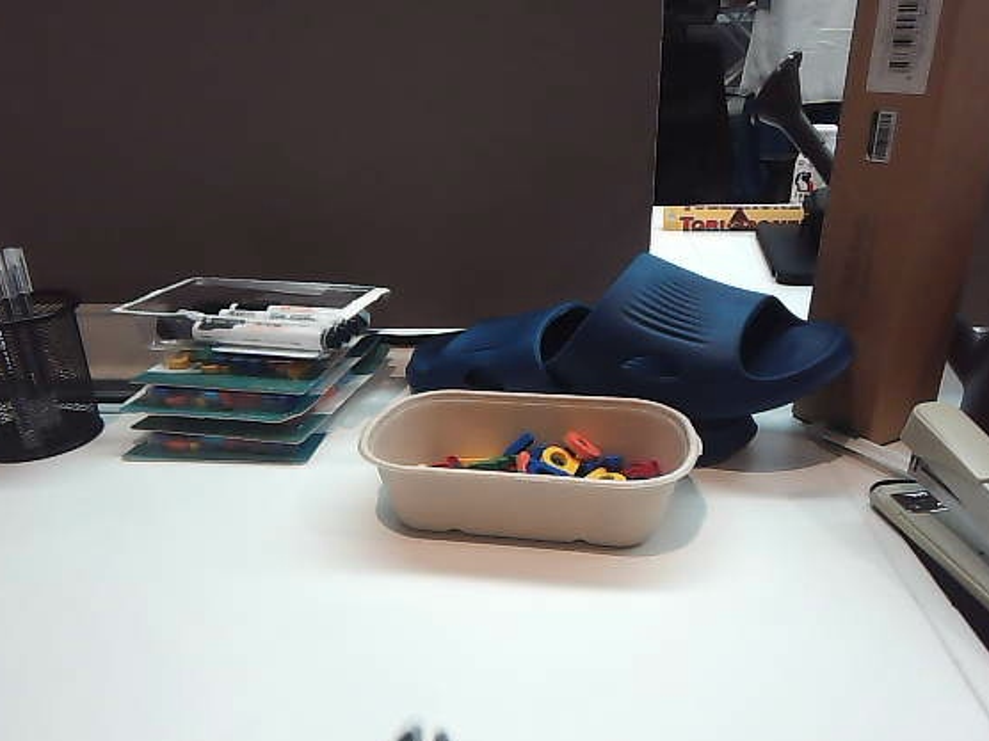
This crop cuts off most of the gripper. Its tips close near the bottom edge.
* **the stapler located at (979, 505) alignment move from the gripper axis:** 23.6 cm to the right; 15.8 cm down
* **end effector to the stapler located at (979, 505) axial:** 25.8 cm
